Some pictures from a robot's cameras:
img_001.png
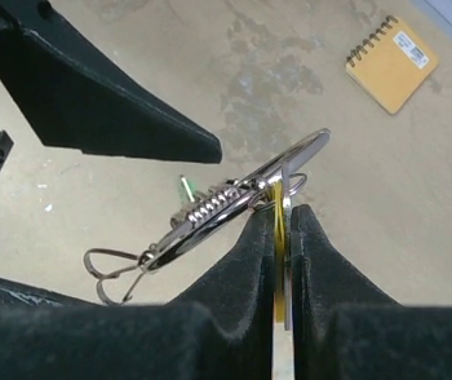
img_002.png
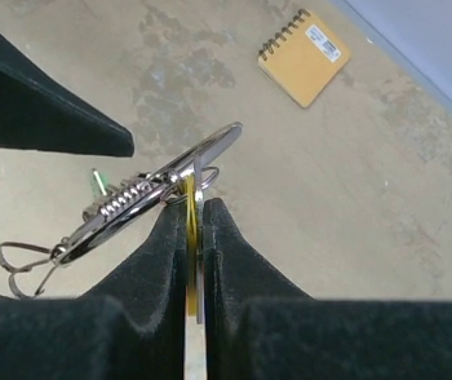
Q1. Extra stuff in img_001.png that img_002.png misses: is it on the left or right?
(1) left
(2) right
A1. 1

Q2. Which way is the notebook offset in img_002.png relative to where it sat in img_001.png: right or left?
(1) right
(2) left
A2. 2

